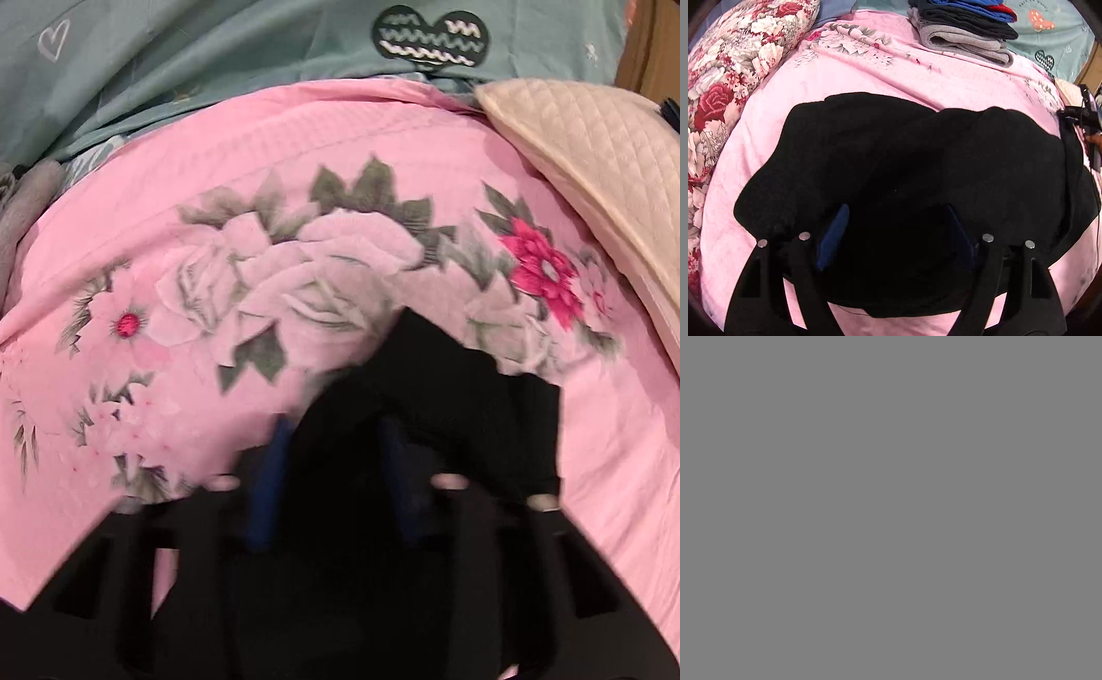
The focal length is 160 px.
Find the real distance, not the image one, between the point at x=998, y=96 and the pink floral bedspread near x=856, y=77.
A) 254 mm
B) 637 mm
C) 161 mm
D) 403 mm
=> A) 254 mm
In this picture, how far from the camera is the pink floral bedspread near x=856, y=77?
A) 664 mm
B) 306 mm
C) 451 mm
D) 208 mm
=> D) 208 mm
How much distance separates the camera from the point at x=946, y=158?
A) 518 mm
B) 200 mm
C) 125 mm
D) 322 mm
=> C) 125 mm
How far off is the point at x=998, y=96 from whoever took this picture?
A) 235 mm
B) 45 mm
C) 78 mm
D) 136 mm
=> A) 235 mm
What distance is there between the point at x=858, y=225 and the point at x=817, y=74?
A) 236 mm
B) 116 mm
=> A) 236 mm
